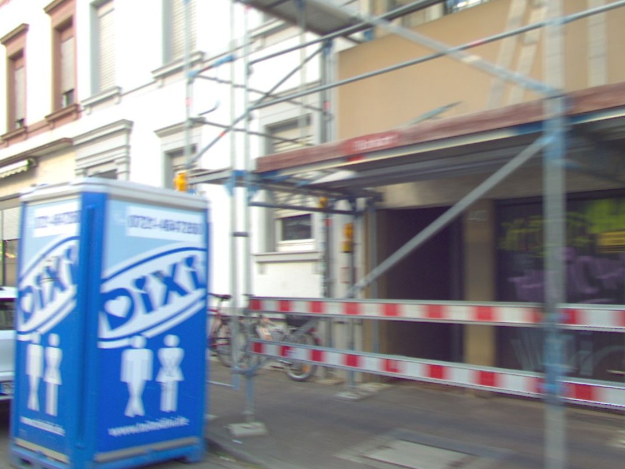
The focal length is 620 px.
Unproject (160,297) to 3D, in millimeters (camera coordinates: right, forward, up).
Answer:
(-1188, 4975, -485)

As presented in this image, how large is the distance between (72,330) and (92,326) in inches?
5.6

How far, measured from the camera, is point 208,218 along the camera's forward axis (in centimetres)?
538

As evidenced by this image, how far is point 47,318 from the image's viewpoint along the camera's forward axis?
15.9 ft

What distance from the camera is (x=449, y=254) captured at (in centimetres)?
848

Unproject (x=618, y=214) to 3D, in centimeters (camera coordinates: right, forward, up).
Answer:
(288, 563, 18)

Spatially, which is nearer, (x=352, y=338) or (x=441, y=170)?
(x=441, y=170)

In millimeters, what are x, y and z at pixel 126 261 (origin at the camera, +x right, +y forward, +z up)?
(-1385, 4788, -204)

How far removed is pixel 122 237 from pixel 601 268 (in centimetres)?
430

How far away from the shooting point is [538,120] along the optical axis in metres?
3.97

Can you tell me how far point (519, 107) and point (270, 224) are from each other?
18.5 feet

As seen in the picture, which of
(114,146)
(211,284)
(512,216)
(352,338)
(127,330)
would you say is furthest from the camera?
(114,146)

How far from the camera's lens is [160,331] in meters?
4.96

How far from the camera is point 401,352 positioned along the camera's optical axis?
25.0 feet

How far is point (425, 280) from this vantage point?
26.5 ft

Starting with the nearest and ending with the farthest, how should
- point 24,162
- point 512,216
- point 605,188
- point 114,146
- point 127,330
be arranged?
point 127,330 < point 605,188 < point 512,216 < point 114,146 < point 24,162

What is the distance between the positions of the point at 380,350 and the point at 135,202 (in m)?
3.71

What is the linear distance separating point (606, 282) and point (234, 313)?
3523 mm

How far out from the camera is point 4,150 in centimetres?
1665

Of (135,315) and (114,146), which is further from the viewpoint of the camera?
(114,146)

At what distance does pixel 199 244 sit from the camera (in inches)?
208

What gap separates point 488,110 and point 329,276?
3923 millimetres
